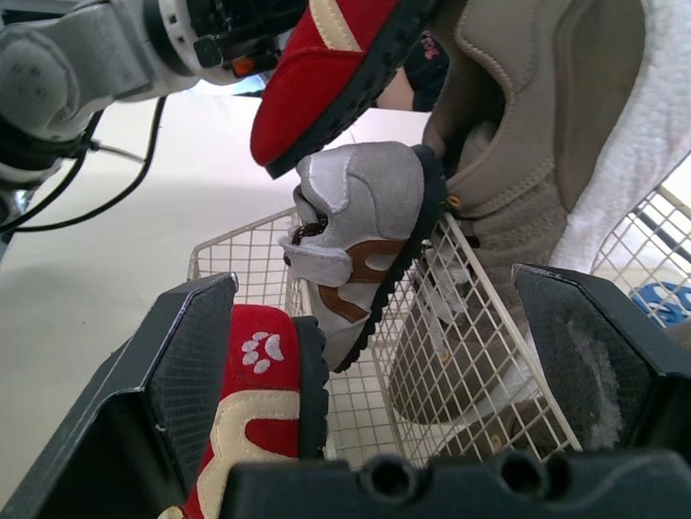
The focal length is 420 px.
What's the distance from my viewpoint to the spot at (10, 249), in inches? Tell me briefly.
I'd estimate 14.6 in.

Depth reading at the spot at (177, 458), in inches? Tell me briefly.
It's roughly 2.6 in from the lens.

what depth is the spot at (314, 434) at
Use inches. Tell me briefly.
Looks like 6.2 in.

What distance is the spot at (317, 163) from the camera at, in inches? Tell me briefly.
Roughly 7.1 in from the viewpoint.

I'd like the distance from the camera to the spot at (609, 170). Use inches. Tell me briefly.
Approximately 6.6 in.

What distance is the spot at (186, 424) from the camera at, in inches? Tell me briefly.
The spot at (186, 424) sits about 2.8 in away.

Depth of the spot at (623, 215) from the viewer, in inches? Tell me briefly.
7.4 in.

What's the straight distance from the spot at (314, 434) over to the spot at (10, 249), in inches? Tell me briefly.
approx 14.4 in

